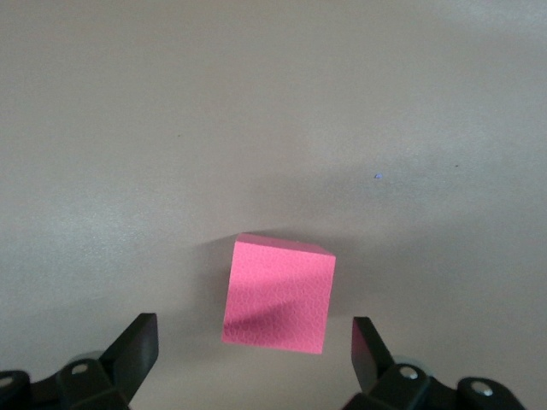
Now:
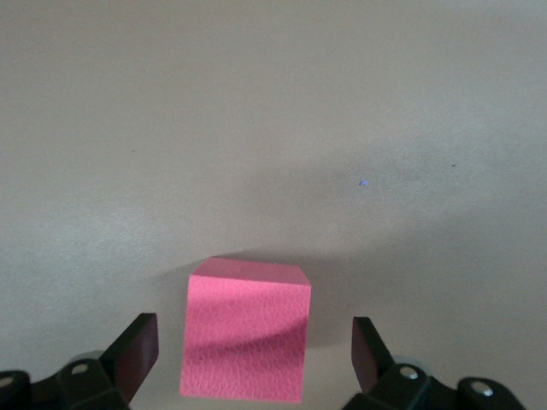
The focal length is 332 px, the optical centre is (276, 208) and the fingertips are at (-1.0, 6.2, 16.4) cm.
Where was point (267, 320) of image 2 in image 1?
[297, 283]
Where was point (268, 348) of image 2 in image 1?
[298, 306]
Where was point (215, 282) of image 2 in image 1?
[257, 248]
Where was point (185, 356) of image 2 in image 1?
[229, 309]
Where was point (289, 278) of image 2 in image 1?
[315, 250]
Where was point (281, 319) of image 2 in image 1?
[309, 283]
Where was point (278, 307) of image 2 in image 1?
[307, 272]
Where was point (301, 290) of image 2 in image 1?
[327, 260]
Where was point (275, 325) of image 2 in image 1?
[304, 287]
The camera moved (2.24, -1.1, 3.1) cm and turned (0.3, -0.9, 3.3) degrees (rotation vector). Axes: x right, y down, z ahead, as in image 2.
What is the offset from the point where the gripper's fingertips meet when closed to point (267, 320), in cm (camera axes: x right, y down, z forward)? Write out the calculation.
Same point in image 1: (297, 283)
Lens distortion: small
Without the rotation = (297, 283) rotated by (-0.3, 0.9, -3.3) degrees = (307, 283)
Disparity in x = 307 - 267 = 40 px
Pixels from centre = 307 - 276 = 31 px
Depth = (focal length * move right - pixels from centre * move ahead) / disparity = (332 * 2.24 - 31 * 3.1) / 40 = (743.68 - 96.1) / 40 = 647.58 / 40 = 16.2 cm
Right of the camera = (x - centre x) * depth / focal length = (267 - 276) * 16.2 / 332 = -0.4 cm
Down from the camera = (y - centre y) * depth / focal length = (320 - 208) * 16.2 / 332 = 5.5 cm
Offset = (right, down, depth) - fingertips = (-0.4, 5.5, 16.2) - (-1.0, 6.2, 16.4) = (0.6, -0.7, -0.2) cm
Would closing now pinch that exact spot? yes
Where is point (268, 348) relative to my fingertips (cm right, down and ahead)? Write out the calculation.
Same point in image 1: (298, 306)
Lens distortion: small
Without the rotation = (298, 306) rotated by (-0.3, 0.9, -3.3) degrees = (309, 306)
Disparity in y = 306 - 348 = -42 px
Pixels from centre = 306 - 208 = 98 px
Depth = (focal length * move down - pixels from centre * move ahead) / disparity = (332 * (-1.1) - 98 * 3.1) / (-42) = (-365.2 - 303.8) / (-42) = -669 / (-42) = 15.9 cm
Right of the camera = (x - centre x) * depth / focal length = (268 - 276) * 15.9 / 332 = -0.4 cm
Down from the camera = (y - centre y) * depth / focal length = (348 - 208) * 15.9 / 332 = 6.7 cm
Offset = (right, down, depth) - fingertips = (-0.4, 6.7, 15.9) - (-1.0, 6.2, 16.4) = (0.6, 0.5, -0.5) cm
Would closing now pinch that exact spot? yes
